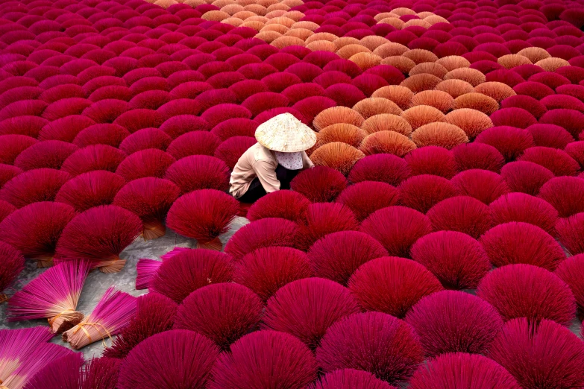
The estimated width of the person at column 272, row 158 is 0.4 metres.
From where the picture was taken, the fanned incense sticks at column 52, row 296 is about 3.8 metres away.
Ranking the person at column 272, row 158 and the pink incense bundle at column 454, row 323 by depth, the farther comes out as the person.
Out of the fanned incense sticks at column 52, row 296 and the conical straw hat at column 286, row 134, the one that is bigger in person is the fanned incense sticks.
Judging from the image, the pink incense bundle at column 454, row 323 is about 0.5 metres long.
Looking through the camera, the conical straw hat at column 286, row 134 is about 4.4 metres away.
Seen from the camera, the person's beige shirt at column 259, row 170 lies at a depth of 4.5 metres.
